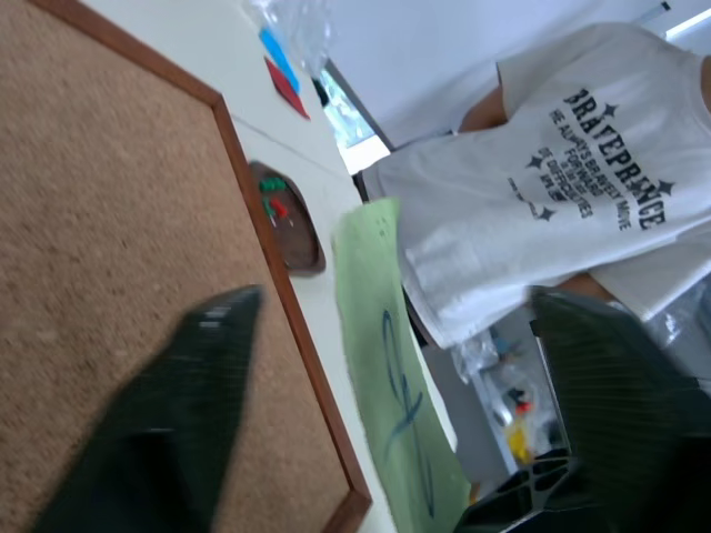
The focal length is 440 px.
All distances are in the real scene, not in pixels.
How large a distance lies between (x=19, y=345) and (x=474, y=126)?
36.38 inches

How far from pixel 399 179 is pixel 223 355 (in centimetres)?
79.4

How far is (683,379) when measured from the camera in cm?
6.6

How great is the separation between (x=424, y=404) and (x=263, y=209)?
0.581 ft

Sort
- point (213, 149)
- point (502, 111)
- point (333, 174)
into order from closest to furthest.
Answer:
point (213, 149) < point (333, 174) < point (502, 111)

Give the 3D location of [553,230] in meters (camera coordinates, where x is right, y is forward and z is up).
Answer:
(0.349, 0.758, 0.064)

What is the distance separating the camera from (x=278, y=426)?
0.222 meters

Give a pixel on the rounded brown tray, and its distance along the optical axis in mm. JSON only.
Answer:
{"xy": [292, 228], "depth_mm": 339}

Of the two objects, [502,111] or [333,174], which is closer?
[333,174]

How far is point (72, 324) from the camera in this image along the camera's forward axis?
0.139 metres

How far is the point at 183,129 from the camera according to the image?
0.817ft

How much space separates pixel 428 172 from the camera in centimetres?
83.1

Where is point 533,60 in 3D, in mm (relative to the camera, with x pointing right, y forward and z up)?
(352, 843, 402)

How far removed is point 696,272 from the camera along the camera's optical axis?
75.6 centimetres

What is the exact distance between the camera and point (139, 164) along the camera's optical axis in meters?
0.200

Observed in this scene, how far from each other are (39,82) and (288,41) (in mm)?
401

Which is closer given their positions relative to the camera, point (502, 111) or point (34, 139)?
point (34, 139)

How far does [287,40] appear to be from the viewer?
19.98 inches
